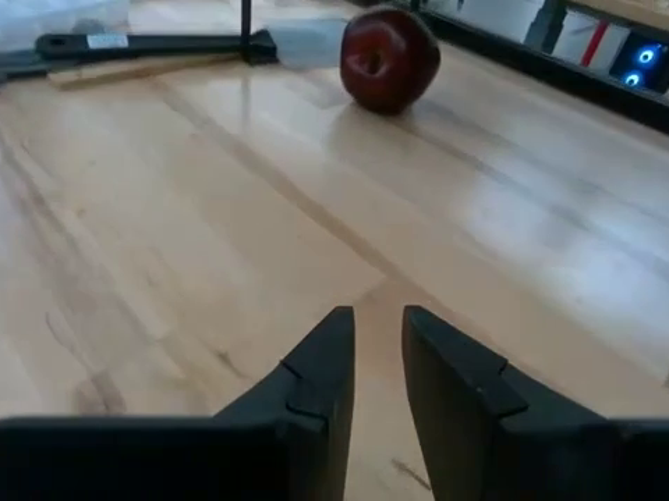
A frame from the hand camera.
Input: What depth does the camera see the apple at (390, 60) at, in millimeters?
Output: 288 millimeters
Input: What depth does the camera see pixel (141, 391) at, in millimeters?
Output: 151 millimeters
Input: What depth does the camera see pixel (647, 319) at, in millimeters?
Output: 205 millimeters
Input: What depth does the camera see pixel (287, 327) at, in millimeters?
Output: 177 millimeters
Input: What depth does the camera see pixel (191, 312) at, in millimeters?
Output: 177 millimeters
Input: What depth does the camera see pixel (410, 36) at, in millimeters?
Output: 288 millimeters
